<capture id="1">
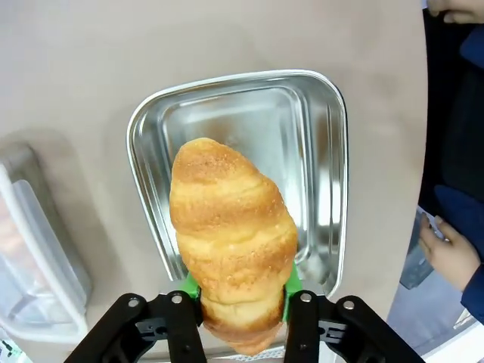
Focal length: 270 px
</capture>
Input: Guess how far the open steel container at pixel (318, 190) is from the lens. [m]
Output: about 0.207 metres
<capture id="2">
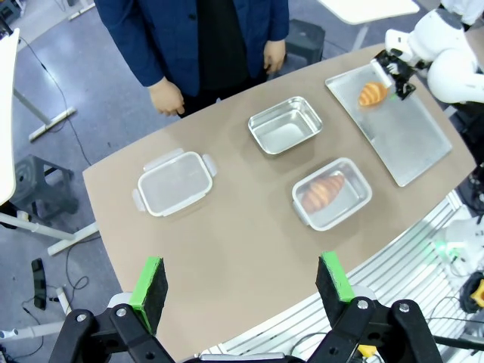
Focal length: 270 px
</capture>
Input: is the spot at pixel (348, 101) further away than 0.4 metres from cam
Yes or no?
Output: yes
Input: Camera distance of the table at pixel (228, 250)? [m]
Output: about 0.665 metres
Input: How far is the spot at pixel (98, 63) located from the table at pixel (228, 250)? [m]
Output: about 2.166 metres
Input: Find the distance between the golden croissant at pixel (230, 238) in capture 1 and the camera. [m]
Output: about 0.099 metres
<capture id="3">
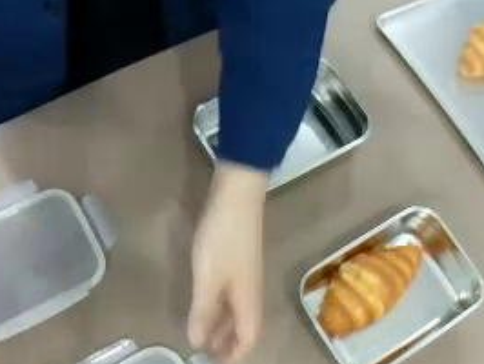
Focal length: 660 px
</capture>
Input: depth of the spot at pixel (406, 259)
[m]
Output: about 0.697 metres
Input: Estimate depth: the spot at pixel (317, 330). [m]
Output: about 0.636 metres
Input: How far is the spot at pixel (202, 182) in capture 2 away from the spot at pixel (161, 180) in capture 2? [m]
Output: about 0.115 metres
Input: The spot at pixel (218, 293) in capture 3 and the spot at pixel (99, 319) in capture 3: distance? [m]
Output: about 0.162 metres
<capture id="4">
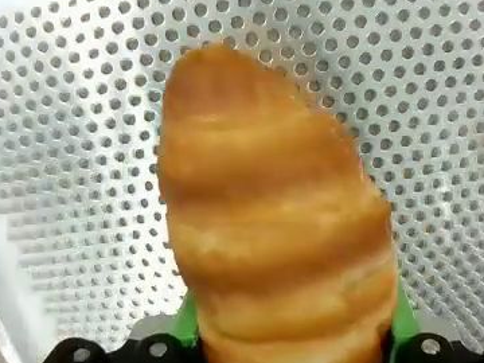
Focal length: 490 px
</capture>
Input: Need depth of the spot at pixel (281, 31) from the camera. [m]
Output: about 0.170 metres
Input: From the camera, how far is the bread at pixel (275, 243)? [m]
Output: about 0.102 metres
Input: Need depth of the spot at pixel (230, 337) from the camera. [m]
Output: about 0.106 metres
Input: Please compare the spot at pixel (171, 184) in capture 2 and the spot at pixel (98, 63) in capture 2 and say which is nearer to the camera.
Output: the spot at pixel (171, 184) in capture 2
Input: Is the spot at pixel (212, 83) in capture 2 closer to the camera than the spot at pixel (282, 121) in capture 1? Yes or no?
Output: no
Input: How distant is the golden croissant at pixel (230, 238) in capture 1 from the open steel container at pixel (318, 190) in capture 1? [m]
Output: about 0.127 metres
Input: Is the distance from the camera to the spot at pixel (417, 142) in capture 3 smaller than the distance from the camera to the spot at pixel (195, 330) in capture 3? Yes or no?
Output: no
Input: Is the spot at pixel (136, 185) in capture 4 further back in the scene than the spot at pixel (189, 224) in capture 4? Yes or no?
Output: yes
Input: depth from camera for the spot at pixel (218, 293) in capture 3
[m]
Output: about 0.592 metres
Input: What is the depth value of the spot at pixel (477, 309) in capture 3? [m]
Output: about 0.716 metres
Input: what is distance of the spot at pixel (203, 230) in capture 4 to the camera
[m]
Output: about 0.106 metres
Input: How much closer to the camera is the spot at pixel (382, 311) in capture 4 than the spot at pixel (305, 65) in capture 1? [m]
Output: 0.080 metres
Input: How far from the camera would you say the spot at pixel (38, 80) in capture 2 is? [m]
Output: about 1.973 metres
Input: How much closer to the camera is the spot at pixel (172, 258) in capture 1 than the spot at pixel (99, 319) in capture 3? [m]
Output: 0.496 metres
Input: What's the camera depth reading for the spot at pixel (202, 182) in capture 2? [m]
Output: about 0.714 metres
